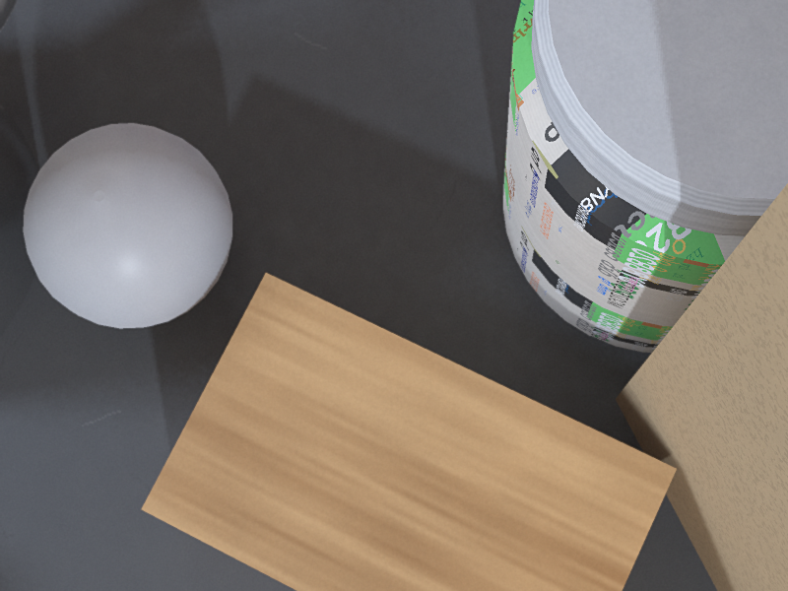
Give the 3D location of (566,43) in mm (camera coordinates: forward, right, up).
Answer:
(183, 26, 38)

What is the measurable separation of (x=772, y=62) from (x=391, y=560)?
0.119m

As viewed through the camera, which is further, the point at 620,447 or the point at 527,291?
the point at 527,291

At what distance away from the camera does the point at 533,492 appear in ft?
0.791

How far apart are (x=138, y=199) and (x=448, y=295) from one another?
0.077 m

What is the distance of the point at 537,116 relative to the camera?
0.655 feet

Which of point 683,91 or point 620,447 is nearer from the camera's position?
point 683,91

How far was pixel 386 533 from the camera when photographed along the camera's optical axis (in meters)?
0.241

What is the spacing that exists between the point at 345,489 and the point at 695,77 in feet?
0.358

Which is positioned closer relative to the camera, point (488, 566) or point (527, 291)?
point (488, 566)

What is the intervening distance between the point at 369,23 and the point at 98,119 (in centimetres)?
7.1

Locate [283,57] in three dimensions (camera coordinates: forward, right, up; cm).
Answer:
(30.1, -2.7, 5.8)

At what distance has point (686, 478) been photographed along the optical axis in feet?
0.794

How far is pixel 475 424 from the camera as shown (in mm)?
245

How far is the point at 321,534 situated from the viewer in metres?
0.242

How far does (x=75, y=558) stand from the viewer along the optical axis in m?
0.278

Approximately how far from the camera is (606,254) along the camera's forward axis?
0.211 meters
